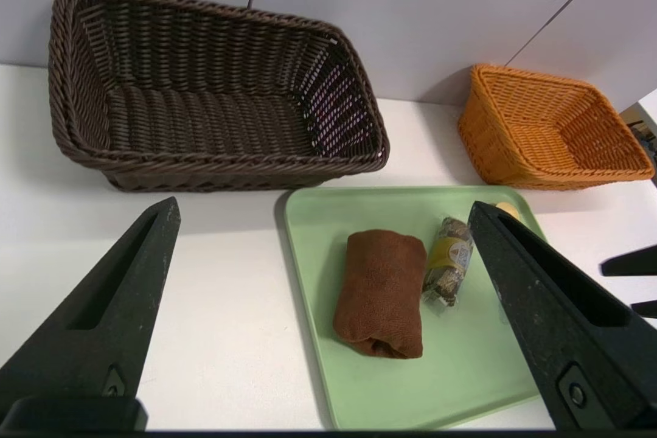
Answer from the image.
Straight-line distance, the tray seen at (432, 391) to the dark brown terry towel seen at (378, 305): 12.1 cm.
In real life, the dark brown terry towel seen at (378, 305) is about 12.2 cm long.
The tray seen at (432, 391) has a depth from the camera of 39.0 cm.
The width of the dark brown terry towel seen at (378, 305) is 7.6 cm.
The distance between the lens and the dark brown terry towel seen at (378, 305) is 35.0 cm.
